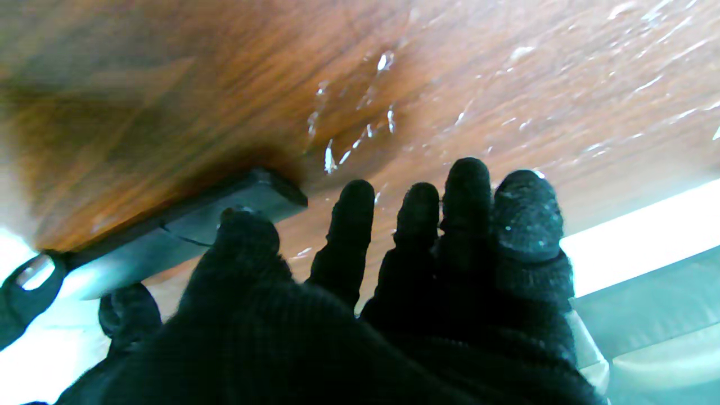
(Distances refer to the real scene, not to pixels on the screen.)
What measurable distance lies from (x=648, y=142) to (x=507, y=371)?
0.268 metres

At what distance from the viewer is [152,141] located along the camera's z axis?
117 millimetres

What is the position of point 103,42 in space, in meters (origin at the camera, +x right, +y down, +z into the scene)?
(-0.072, -0.044, 0.084)

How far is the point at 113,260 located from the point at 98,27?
126 mm

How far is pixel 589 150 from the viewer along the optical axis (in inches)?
8.65

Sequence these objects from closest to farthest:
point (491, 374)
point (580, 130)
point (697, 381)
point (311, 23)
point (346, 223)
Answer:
1. point (491, 374)
2. point (311, 23)
3. point (346, 223)
4. point (580, 130)
5. point (697, 381)

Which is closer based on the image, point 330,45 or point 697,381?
point 330,45

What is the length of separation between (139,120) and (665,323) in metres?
0.580

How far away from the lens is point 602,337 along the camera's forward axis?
41.8 centimetres

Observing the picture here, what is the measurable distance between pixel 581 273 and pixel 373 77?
0.464 meters

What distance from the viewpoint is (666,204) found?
1.314ft

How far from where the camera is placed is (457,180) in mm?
112

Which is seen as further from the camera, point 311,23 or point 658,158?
point 658,158

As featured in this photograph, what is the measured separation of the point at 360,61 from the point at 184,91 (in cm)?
6.1

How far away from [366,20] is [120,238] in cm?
15.5

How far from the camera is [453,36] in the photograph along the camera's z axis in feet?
0.367

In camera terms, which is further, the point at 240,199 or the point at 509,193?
the point at 240,199

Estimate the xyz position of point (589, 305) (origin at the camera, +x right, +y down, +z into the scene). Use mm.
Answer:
(327, 152, 437)

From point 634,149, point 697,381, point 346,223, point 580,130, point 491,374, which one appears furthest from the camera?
point 697,381

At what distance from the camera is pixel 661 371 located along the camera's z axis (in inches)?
14.81

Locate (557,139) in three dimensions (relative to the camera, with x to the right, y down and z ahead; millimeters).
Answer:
(125, -38, 196)

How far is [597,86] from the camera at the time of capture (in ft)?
0.521

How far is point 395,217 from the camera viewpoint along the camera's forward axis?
233 millimetres
